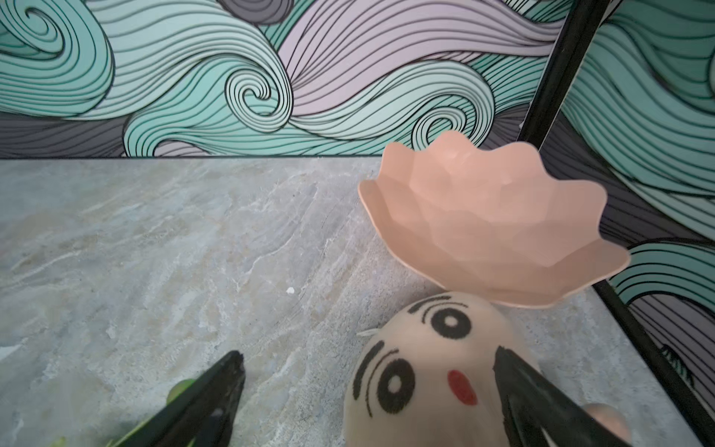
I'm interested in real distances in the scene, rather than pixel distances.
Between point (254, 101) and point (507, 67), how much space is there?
1.384ft

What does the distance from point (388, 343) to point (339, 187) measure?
0.270 metres

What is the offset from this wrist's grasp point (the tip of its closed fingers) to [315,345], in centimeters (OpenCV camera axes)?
(-4.3, 5.2, 12.8)

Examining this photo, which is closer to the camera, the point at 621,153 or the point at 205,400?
the point at 205,400

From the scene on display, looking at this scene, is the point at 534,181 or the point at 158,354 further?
the point at 534,181

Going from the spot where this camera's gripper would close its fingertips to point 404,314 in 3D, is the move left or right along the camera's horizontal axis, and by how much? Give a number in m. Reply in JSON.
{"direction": "right", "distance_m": 0.026}

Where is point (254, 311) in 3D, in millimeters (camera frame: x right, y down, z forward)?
(-106, 82, 244)

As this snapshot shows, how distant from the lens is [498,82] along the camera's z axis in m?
0.410

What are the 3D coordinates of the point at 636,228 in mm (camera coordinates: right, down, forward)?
(302, 7, 278)

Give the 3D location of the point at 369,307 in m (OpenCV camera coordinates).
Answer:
(0.006, 0.080, 0.250)

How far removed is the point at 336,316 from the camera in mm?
243

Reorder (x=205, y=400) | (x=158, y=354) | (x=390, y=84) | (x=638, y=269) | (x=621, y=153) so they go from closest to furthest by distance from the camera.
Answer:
(x=205, y=400) < (x=158, y=354) < (x=638, y=269) < (x=621, y=153) < (x=390, y=84)

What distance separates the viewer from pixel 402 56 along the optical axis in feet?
1.288

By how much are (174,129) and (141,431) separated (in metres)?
0.542

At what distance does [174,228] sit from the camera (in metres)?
0.320

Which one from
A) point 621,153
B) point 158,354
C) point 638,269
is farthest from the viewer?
point 621,153

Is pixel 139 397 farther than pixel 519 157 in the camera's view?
No

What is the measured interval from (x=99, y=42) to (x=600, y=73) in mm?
724

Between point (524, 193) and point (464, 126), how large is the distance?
186mm

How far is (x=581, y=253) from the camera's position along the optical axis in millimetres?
238

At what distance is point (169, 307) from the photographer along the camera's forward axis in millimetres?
246

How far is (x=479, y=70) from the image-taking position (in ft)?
1.309

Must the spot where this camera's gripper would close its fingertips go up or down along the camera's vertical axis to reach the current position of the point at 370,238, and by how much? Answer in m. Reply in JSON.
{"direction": "up", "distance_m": 0.030}

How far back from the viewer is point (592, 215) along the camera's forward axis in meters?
0.251

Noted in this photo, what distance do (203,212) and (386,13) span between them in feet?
1.212

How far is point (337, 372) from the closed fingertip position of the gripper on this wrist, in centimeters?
13.4

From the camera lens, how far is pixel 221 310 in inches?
9.65
